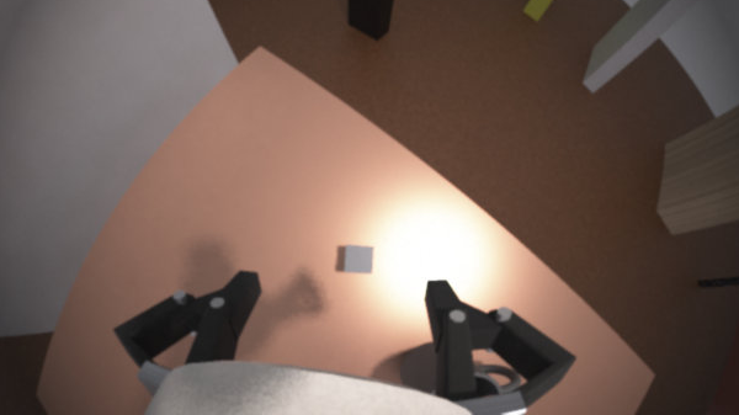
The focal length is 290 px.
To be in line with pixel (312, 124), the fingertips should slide 2.3 inches to the left.
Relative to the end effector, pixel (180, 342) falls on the left.
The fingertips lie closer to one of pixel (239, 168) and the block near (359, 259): the block near (359, 259).
